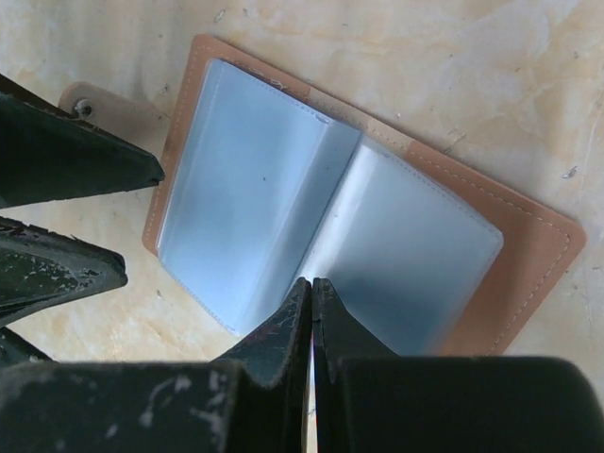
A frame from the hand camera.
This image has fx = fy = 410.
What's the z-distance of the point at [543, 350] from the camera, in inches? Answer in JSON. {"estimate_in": 4.9}
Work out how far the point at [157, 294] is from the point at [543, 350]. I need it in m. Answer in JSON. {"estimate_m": 0.177}
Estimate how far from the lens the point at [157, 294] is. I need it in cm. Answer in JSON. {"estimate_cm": 21.6}
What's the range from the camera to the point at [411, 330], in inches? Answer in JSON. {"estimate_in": 5.1}
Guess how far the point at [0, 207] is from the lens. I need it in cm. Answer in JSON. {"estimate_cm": 17.8}
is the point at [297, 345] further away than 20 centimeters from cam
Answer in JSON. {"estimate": false}
